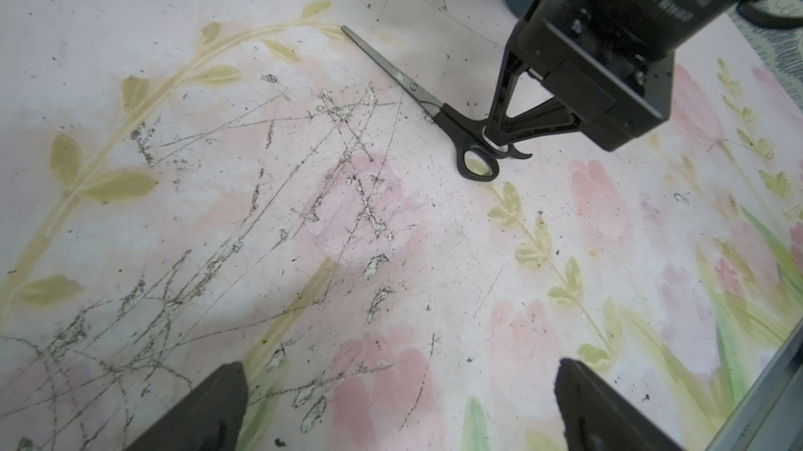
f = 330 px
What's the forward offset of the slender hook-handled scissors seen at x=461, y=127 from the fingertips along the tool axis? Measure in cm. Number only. 17.2
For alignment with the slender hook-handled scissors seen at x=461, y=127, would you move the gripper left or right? right
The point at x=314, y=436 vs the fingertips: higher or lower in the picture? lower
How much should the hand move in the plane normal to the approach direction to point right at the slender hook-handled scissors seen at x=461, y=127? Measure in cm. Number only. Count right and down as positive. 4.4, -2.1
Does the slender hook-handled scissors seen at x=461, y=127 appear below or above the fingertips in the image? above
